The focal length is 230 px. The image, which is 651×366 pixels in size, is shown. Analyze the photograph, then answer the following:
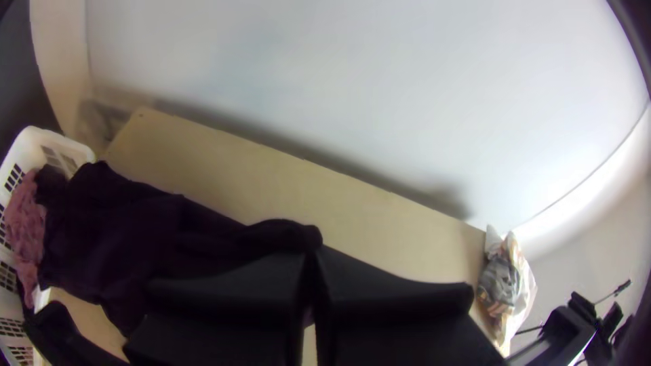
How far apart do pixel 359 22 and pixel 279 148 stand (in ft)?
1.322

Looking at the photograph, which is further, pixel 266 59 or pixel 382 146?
pixel 382 146

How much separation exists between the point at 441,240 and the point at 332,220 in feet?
1.058

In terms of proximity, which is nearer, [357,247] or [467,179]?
[357,247]

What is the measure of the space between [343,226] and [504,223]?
0.928 m

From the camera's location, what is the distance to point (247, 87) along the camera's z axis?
497 mm

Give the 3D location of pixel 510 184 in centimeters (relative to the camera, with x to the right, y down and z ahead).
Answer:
(71.7, -1.2, 60.5)

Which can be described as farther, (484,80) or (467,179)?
(467,179)

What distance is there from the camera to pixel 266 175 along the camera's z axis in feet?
1.449

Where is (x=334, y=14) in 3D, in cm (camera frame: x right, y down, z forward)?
(4.6, -31.5, 34.0)

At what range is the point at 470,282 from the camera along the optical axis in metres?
0.496

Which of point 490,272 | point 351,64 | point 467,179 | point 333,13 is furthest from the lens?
point 467,179

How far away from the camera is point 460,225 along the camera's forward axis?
59.4 cm

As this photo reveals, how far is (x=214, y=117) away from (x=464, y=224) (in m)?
0.804

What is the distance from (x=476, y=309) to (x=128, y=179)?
0.868m

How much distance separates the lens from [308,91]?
0.493 metres

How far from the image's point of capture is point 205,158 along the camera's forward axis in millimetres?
411

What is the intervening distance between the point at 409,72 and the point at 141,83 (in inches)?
27.35

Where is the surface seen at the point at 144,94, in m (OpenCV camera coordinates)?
(-0.485, -0.273, 0.522)

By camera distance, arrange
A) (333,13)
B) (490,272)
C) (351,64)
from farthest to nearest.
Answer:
1. (490,272)
2. (351,64)
3. (333,13)

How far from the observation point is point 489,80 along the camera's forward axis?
364 mm

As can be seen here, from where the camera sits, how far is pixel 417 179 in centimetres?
67.7

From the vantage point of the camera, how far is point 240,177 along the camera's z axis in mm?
418
